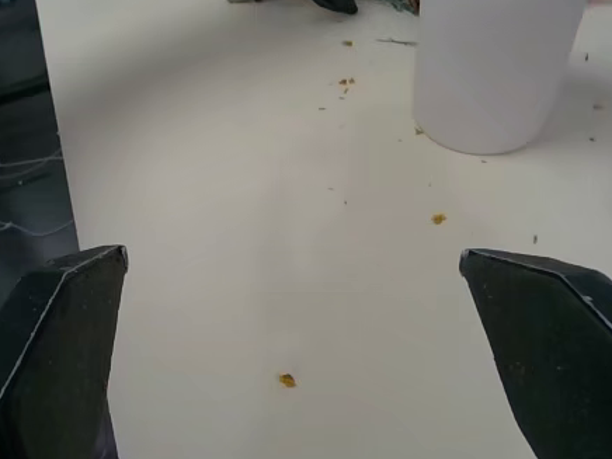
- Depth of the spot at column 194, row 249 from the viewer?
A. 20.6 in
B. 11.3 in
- B. 11.3 in
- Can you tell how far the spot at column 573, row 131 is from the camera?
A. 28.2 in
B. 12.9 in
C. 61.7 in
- B. 12.9 in
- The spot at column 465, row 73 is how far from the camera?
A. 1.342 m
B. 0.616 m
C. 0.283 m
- C. 0.283 m
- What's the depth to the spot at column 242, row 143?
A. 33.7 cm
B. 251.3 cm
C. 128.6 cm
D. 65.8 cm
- A. 33.7 cm
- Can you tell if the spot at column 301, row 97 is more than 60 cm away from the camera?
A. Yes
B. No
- B. No
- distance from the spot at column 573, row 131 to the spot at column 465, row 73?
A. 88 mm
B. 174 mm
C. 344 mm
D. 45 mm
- A. 88 mm
